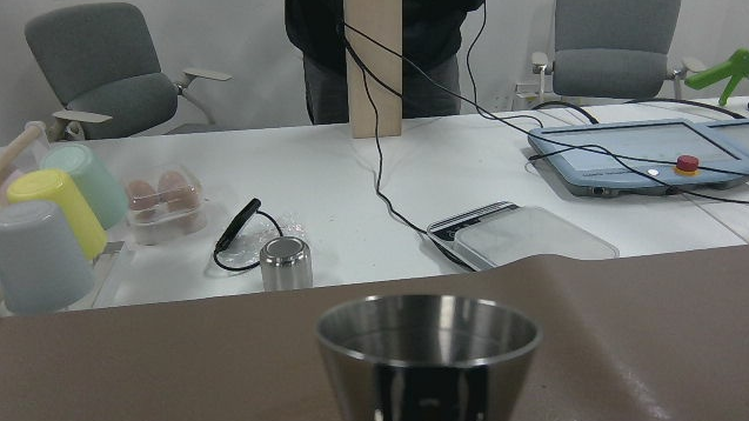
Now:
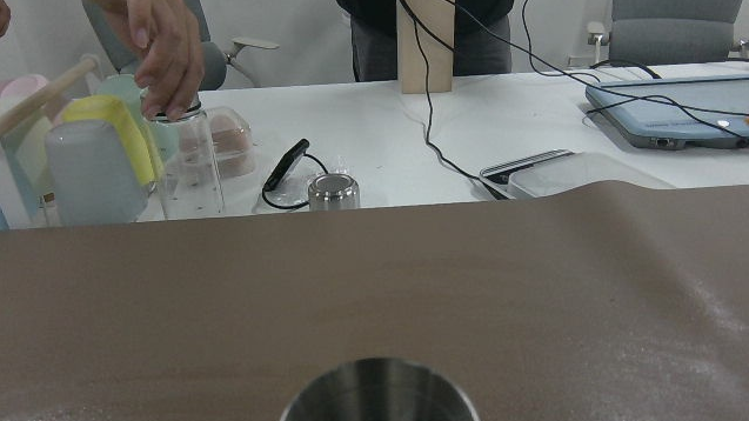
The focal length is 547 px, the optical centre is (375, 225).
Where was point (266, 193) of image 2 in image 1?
[218, 254]
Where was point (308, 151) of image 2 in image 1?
[260, 208]
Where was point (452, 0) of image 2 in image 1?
[399, 53]
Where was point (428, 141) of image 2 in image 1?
[378, 191]
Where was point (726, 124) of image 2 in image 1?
[655, 173]
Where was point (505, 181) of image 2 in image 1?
[451, 237]
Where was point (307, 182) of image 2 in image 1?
[259, 242]
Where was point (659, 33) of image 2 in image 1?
[599, 63]
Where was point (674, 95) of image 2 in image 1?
[608, 144]
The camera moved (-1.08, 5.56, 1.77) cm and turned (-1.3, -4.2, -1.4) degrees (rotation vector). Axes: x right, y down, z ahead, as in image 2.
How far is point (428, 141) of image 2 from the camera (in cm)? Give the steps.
Match in image 1: (378, 191)
Lens distortion: small
Corrected for the turn = (378, 191) rotated by (1.3, 4.2, 1.4) degrees = (419, 179)
Parallax in y = 179 − 141 = 38 px
Pixels from centre = 179 − 225 = -46 px
Depth = (focal length × move down − pixels from centre × move ahead) / parallax = (547 × 5.56 − (-46) × 1.77) / 38 = (3041.32 − (-81.42)) / 38 = 3122.74 / 38 = 82.2 cm
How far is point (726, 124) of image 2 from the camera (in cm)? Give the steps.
Match in image 1: (655, 173)
Lens distortion: small
Corrected for the turn = (655, 173) rotated by (1.3, 4.2, 1.4) degrees = (710, 166)
Parallax in y = 166 − 124 = 42 px
Pixels from centre = 166 − 225 = -59 px
Depth = (focal length × move down − pixels from centre × move ahead) / parallax = (547 × 5.56 − (-59) × 1.77) / 42 = (3041.32 − (-104.43)) / 42 = 3145.75 / 42 = 74.9 cm
